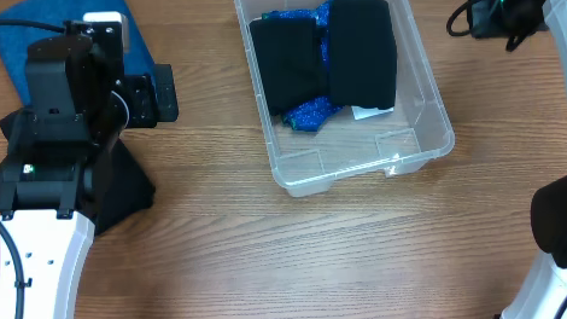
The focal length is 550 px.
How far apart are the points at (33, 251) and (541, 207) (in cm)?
45.7
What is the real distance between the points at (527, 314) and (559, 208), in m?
0.189
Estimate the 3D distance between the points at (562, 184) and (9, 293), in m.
0.468
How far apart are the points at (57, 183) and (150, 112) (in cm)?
18.7
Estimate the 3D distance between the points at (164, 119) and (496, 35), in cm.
42.9
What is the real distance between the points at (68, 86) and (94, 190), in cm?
9.3
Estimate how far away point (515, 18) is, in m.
0.660
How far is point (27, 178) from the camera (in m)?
0.456
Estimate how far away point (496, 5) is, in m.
0.675
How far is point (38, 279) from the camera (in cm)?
42.3
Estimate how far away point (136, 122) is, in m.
0.633
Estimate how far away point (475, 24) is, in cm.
69.8
